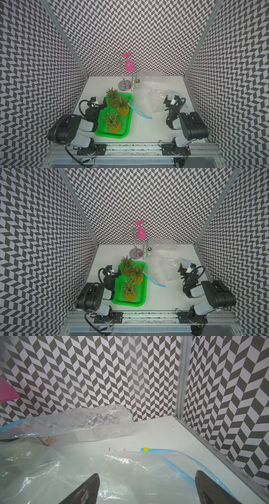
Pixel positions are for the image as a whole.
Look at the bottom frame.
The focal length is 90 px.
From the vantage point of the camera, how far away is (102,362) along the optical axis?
0.38 meters

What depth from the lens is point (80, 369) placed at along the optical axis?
378mm

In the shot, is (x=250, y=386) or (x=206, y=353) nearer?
(x=250, y=386)

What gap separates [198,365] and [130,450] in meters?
0.40

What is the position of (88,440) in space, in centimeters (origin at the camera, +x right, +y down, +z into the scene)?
(-19.4, 6.2, 35.8)

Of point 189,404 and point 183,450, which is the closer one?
point 183,450

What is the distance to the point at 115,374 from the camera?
1.331 feet

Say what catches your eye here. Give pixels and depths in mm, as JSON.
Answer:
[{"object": "yellow slider", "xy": [145, 449], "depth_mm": 298}]

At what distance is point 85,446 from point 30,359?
36.2cm

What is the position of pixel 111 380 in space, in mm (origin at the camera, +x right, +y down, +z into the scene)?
(-126, -176, 413)

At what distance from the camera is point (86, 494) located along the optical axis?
7.8cm

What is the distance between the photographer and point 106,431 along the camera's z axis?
0.36 m

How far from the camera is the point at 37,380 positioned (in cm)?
37.9

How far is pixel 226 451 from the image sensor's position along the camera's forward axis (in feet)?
1.02

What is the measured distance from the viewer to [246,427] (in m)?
0.25

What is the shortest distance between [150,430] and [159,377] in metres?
0.24

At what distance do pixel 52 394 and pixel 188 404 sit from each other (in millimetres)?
629
